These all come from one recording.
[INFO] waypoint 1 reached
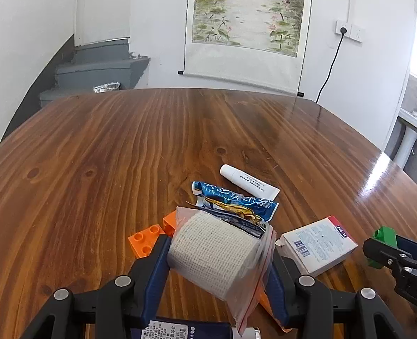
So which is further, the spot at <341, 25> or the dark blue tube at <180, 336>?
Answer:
The spot at <341, 25>.
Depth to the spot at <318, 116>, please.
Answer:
23.2 inches.
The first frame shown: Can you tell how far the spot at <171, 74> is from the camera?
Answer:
53.9 inches.
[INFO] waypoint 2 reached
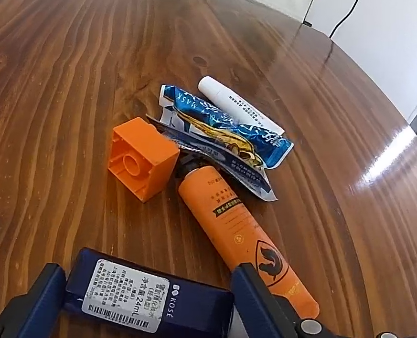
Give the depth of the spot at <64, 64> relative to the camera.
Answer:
8.7 inches.
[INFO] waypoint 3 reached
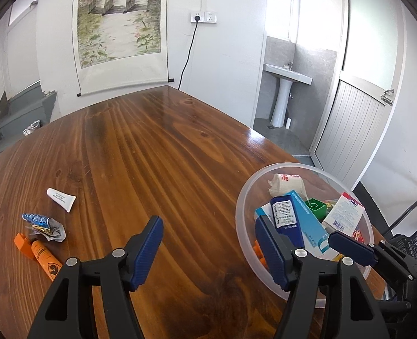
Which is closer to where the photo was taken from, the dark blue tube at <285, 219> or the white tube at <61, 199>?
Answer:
The dark blue tube.
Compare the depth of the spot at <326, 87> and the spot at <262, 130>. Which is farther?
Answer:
The spot at <262, 130>.
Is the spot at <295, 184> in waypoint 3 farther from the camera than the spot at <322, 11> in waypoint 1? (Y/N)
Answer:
N.
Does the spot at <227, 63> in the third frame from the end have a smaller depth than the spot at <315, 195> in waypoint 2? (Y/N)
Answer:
N.
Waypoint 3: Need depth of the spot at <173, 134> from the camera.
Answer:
15.1 inches.
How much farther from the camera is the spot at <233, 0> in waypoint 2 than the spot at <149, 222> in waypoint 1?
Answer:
15.4 inches.
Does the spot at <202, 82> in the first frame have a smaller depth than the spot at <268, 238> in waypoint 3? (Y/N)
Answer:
N.
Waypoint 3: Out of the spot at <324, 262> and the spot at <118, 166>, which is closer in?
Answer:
The spot at <324, 262>.
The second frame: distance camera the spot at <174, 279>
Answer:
4.4 inches.
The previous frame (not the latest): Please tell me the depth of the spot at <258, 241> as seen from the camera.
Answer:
5.6 inches.
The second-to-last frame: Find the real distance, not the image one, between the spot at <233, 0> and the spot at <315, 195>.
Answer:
22.3 inches.
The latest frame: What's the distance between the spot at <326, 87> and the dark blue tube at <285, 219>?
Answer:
71.3 inches.
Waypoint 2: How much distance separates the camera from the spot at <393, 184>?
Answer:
11.3 inches.
